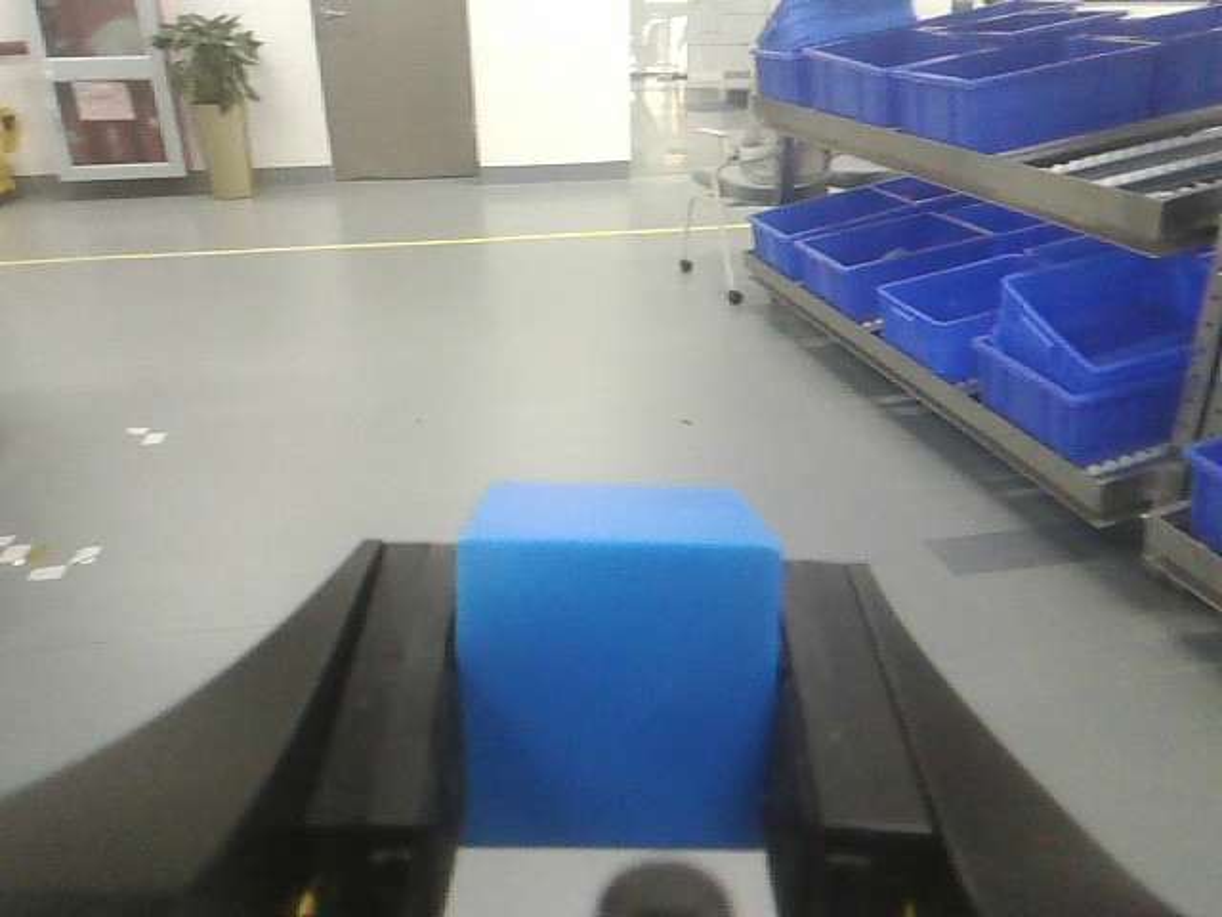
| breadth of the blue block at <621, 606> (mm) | 32 |
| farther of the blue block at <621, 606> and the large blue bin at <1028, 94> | large blue bin |
